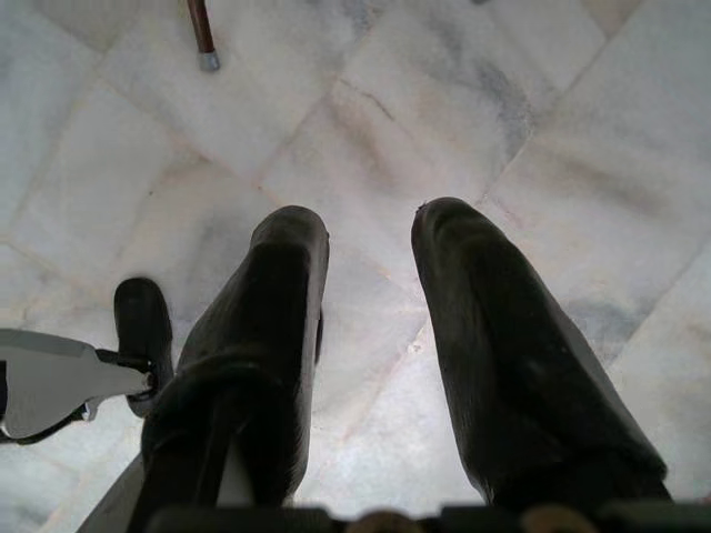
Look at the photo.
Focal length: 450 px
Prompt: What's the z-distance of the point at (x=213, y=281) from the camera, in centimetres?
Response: Maybe 63.8 cm.

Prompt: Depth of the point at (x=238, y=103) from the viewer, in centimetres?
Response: Around 63.9 cm.

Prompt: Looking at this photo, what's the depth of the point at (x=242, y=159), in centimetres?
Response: 64.0 cm, roughly.

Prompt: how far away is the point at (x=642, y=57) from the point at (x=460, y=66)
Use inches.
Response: Straight line: 11.4 in.

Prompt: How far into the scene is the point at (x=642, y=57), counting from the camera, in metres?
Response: 0.693 m or so.

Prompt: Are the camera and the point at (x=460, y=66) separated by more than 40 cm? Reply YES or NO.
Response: YES

